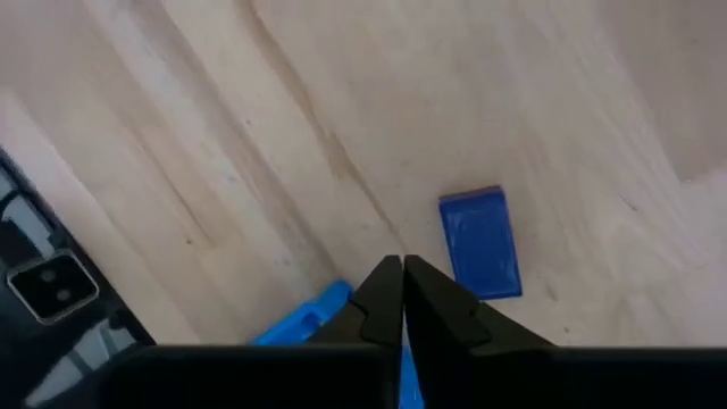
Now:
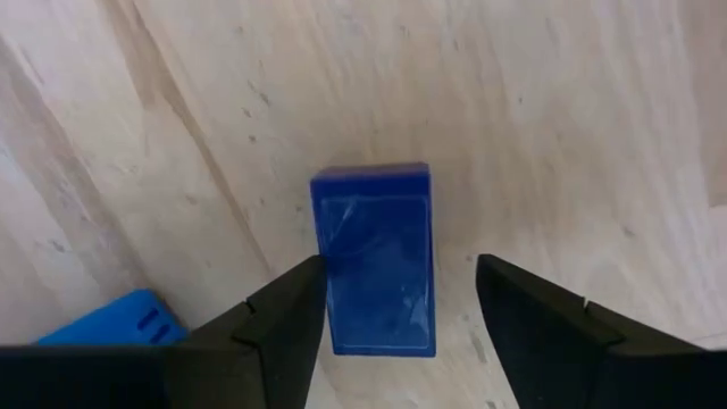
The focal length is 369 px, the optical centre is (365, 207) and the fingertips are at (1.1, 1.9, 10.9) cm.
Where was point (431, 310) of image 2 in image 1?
[515, 267]
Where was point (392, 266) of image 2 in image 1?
[488, 247]
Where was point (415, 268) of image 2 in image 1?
[502, 245]
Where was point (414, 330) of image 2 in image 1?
[507, 280]
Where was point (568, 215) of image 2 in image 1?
[590, 200]
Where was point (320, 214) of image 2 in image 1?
[447, 224]
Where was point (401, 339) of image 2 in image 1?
[501, 287]
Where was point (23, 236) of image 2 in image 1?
[268, 257]
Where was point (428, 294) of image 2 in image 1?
[513, 258]
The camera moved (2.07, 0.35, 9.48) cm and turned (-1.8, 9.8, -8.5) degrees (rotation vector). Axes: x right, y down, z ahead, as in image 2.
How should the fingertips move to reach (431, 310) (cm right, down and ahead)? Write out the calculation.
Same point in image 1: (515, 267)
Lens distortion: small
With the camera's turn undone = (515, 267) rotated by (1.8, -9.8, 8.5) degrees = (436, 268)
Shift in y = 268 - 310 = -42 px
Pixels from centre = 268 - 207 = 61 px
Depth = (focal length * move down - pixels from centre * move ahead) / shift = (369 * 0.35 - 61 * 9.48) / (-42) = (129.15 - 578.28) / (-42) = -449.13 / (-42) = 10.7 cm
Right of the camera = (x - centre x) * depth / focal length = (431 - 365) * 10.7 / 369 = 1.9 cm
Down from the camera = (y - centre y) * depth / focal length = (310 - 207) * 10.7 / 369 = 3.0 cm
From the fingertips = (right, down, depth) - fingertips = (1.9, 3.0, 10.7) - (1.1, 1.9, 10.9) = (0.8, 1.1, -0.2) cm
Between the fingers? yes
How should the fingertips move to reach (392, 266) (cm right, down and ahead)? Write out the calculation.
Same point in image 1: (488, 247)
Lens distortion: small, but the shift is too small to rely on once the turn is undone
Estimated depth ≈ 10.7 cm
Right of the camera = (x - centre x) * depth / focal length = (392 - 365) * 10.7 / 369 = 0.8 cm
Down from the camera = (y - centre y) * depth / focal length = (266 - 207) * 10.7 / 369 = 1.7 cm
From the fingertips = (right, down, depth) - fingertips = (0.8, 1.7, 10.7) - (1.1, 1.9, 10.9) = (-0.3, -0.2, -0.2) cm
Between the fingers? yes
